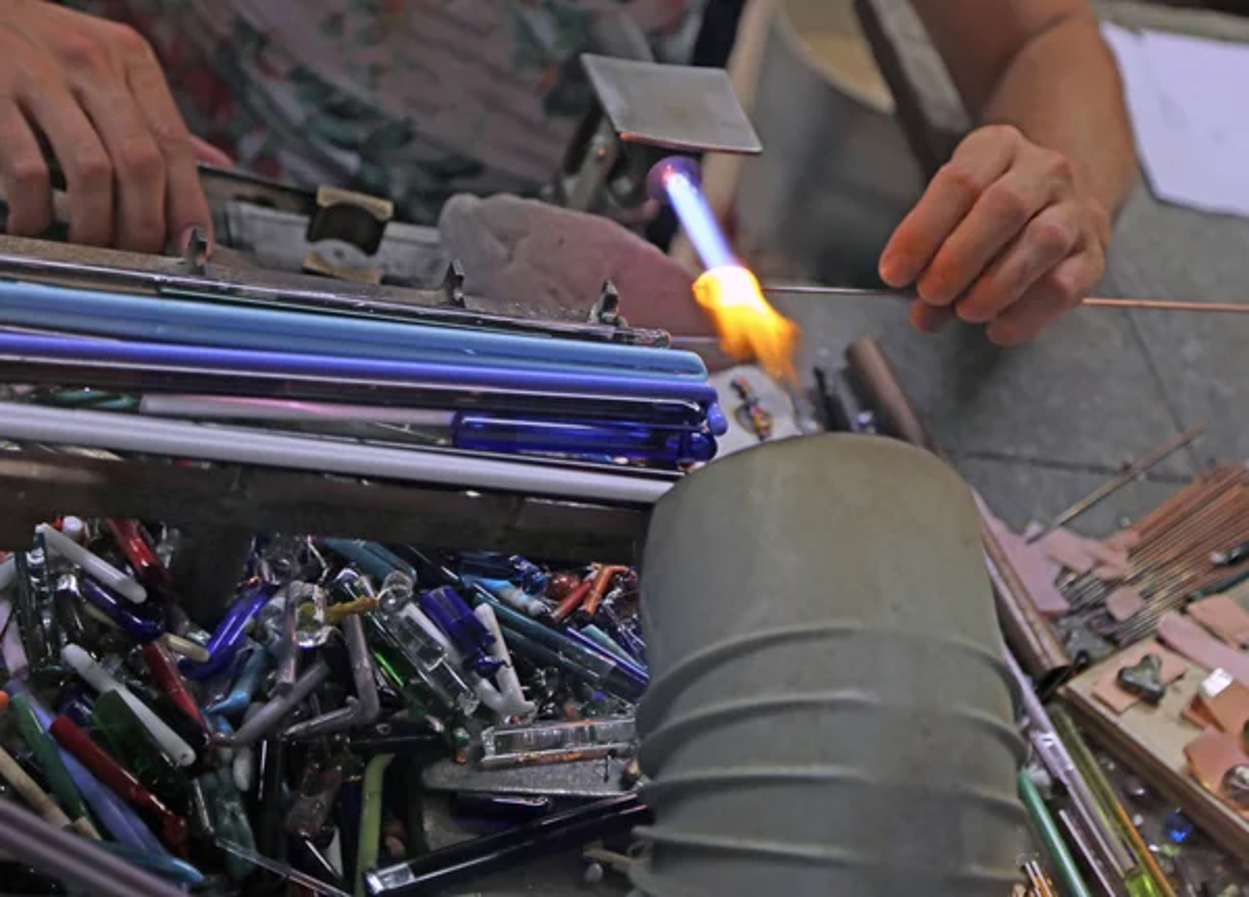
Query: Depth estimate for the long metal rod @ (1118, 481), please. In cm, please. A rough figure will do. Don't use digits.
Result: Seventy-seven centimetres
